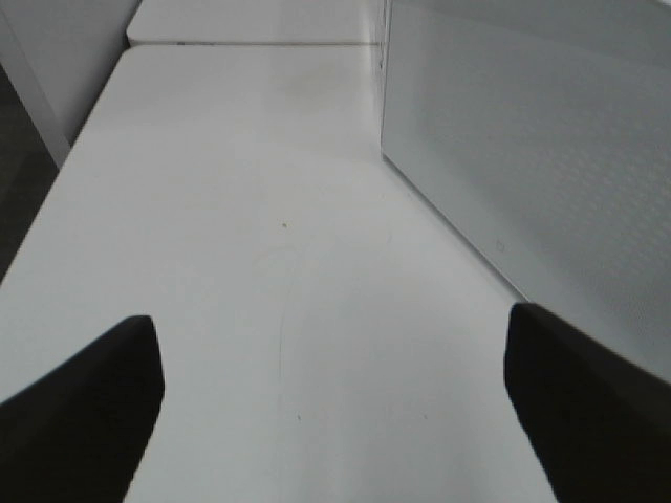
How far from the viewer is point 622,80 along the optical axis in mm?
281

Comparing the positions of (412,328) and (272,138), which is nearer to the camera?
(412,328)

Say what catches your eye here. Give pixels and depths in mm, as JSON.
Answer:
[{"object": "smooth white table", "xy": [263, 263], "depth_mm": 467}]

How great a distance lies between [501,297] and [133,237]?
33.9 centimetres

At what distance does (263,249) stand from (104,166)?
0.721 ft

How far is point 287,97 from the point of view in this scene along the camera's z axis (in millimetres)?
642

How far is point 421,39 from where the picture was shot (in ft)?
1.39

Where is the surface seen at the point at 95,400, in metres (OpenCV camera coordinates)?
(-0.042, 0.030, 0.092)

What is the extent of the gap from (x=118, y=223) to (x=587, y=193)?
1.340 ft

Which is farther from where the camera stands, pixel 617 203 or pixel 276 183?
pixel 276 183

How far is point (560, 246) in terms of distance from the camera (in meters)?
0.37

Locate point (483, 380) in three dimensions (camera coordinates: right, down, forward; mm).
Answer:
(112, 114, 388)

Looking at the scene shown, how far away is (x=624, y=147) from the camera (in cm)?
29.6

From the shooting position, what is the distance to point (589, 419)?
0.09 m

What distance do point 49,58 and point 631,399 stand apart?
0.64 m

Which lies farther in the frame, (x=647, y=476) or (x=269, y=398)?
(x=269, y=398)

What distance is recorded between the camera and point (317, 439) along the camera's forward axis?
36.1 cm

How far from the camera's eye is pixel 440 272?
0.46 meters
